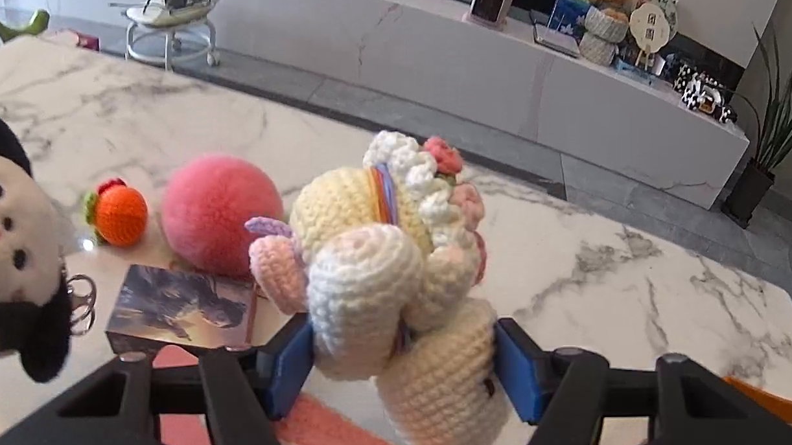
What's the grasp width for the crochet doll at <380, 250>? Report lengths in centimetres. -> roughly 5 centimetres
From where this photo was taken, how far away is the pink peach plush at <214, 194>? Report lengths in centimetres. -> 28 centimetres from the camera.
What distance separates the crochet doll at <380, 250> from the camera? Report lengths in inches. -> Maybe 4 inches.
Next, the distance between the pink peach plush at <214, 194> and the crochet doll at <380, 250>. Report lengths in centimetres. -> That's roughly 20 centimetres.
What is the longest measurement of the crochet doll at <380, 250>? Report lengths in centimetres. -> I'd say 9 centimetres.
